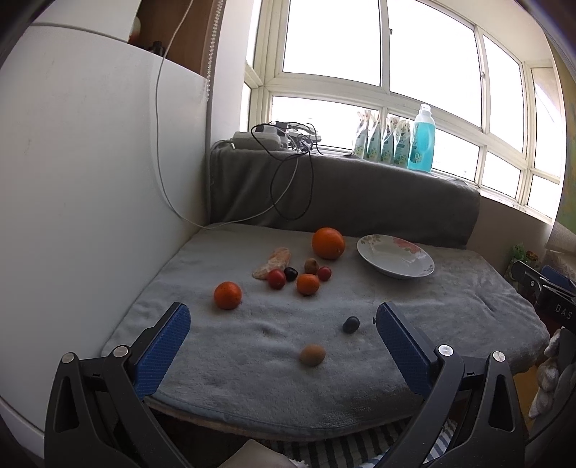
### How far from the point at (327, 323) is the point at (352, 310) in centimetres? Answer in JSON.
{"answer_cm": 4.8}

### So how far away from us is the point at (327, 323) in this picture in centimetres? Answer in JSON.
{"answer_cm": 28.3}

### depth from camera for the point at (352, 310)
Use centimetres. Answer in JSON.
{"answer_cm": 30.6}

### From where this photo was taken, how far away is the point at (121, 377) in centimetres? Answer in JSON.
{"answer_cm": 4.7}

